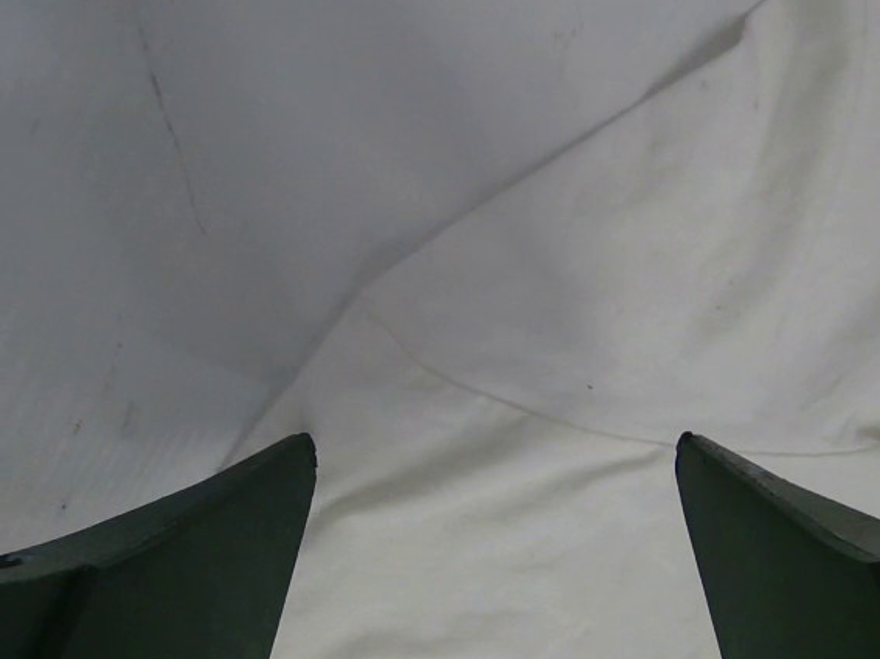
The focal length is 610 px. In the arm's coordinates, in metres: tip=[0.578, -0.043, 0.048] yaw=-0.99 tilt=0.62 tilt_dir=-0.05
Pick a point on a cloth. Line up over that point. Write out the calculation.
Cloth: pixel (753, 265)
Where the gripper would land: (465, 411)
Gap right in the image ≈ 0.093 m
Gap up in the image ≈ 0.034 m
Image right, in the arm's axes = (cos(yaw), sin(yaw)) = (cos(-0.99), sin(-0.99)) = (0.549, -0.836)
Image up, in the arm's axes = (-sin(yaw), cos(yaw)) = (0.836, 0.549)
Move = gap right · image right + gap up · image up = 0.093 · (0.549, -0.836) + 0.034 · (0.836, 0.549) = (0.079, -0.059) m
New position = tip + move = (0.578, -0.043) + (0.079, -0.059) = (0.657, -0.102) m
Length of the move = √(0.079² + (-0.059)²) = 0.099 m
Lined up before moving (within 0.02 m)? 0.099 ≥ 0.02, so no
